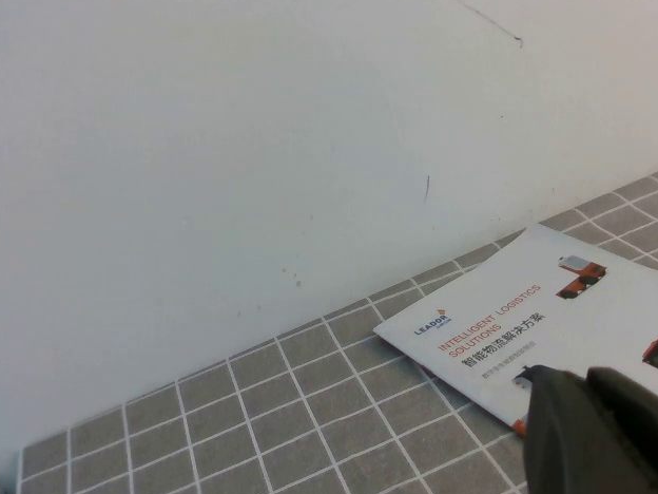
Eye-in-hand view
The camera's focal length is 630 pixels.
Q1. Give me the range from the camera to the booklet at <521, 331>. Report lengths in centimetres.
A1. 53.7 centimetres

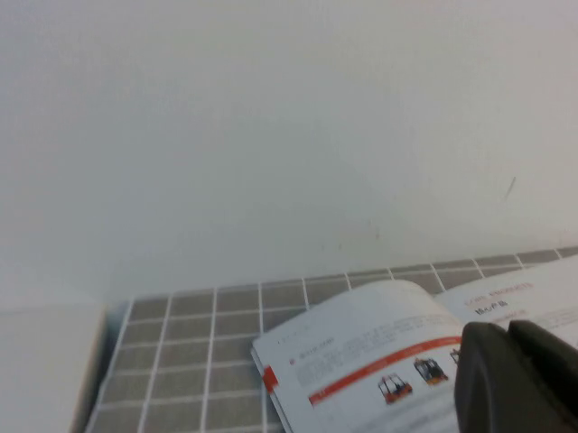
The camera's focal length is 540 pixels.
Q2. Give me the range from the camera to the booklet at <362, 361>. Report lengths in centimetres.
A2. 44.9 centimetres

